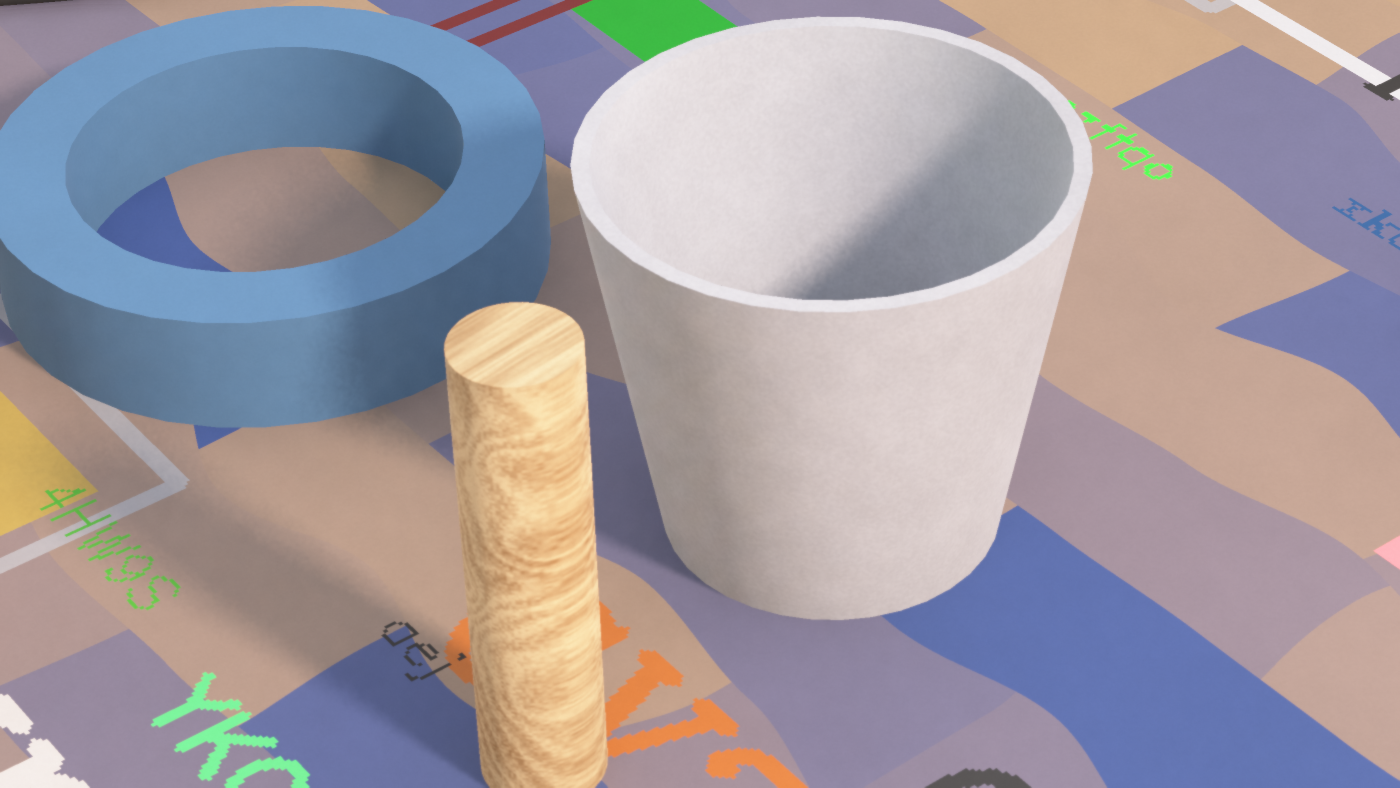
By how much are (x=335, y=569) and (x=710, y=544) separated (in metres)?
0.067

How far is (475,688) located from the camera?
1.795ft

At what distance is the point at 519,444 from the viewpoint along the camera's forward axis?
0.507 metres

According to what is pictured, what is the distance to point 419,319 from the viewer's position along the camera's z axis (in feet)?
2.066

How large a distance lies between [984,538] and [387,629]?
0.103 meters

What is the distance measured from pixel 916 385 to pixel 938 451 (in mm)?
19

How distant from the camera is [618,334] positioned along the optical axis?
1.864ft

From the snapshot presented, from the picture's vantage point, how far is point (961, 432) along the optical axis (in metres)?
0.560

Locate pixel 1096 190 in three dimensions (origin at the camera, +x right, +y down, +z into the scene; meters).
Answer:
(0.079, -0.040, 0.685)

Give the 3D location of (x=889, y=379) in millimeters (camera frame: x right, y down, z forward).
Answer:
(30, -2, 543)

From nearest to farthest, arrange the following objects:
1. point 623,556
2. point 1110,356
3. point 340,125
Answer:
point 623,556
point 1110,356
point 340,125

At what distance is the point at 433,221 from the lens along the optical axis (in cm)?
64.0

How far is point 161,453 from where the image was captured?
2.056 ft

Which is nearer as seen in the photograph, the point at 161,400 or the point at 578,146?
the point at 578,146

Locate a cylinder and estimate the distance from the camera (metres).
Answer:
(528,544), 0.519 metres

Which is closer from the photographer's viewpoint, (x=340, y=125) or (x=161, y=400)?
(x=161, y=400)

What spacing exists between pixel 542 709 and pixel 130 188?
7.72 inches

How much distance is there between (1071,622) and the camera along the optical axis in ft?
1.919
